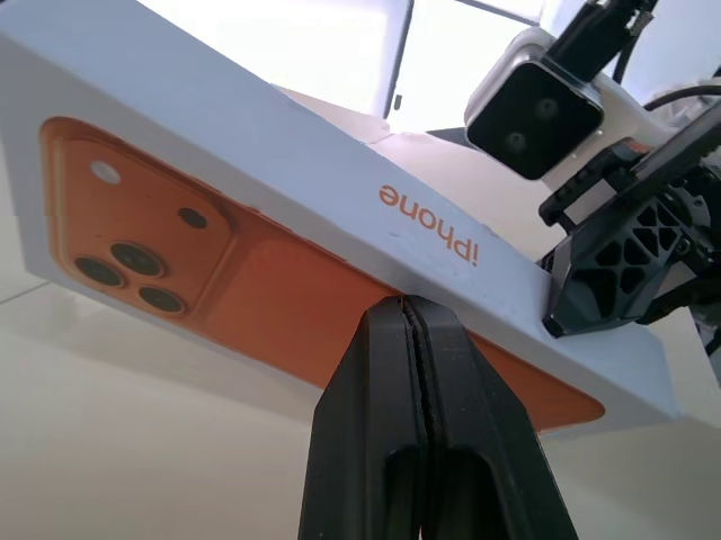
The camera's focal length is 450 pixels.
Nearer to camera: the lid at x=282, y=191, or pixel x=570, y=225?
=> the lid at x=282, y=191
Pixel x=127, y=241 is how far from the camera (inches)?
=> 4.2 in
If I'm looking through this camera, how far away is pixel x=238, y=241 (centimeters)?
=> 10.0 cm
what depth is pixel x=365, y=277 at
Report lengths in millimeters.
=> 101 mm
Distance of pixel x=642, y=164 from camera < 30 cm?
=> yes
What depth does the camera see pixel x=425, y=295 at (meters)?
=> 0.100 m
